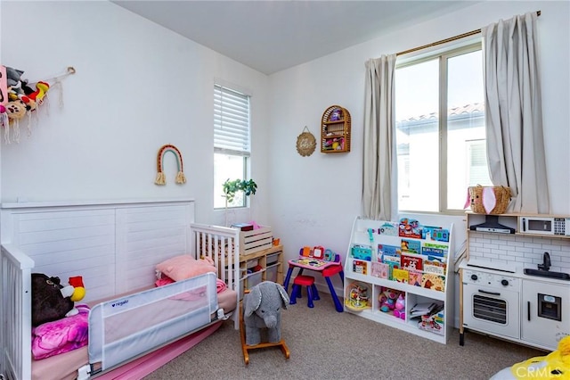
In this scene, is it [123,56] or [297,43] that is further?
[297,43]

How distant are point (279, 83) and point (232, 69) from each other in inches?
26.6

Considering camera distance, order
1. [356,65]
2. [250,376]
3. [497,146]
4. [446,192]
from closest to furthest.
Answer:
[250,376] < [497,146] < [446,192] < [356,65]

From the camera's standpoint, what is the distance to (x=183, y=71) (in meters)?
2.79

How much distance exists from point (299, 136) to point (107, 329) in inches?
105

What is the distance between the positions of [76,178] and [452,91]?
325 centimetres

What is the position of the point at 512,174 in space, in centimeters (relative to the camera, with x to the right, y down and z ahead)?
(173, -12, 209)

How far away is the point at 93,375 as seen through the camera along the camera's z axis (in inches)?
58.7

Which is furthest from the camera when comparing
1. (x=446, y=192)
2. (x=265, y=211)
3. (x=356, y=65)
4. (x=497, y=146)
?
(x=265, y=211)

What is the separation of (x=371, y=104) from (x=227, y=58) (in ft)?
5.76

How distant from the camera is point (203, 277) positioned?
201 centimetres

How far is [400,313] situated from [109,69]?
10.6ft

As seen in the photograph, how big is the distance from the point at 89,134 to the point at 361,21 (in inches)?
99.8

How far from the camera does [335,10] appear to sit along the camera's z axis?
2383 mm

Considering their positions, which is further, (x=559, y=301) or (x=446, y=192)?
(x=446, y=192)

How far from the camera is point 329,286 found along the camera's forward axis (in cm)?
274

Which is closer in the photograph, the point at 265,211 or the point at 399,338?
the point at 399,338

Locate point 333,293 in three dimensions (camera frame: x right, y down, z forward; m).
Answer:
(0.48, 1.03, 2.73)

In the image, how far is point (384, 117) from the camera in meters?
2.70

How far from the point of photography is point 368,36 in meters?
2.81

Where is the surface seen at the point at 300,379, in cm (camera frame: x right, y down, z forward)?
(10, 119, 173)

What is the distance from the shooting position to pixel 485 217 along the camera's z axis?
2197 mm

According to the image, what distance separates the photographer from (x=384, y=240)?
2682 millimetres
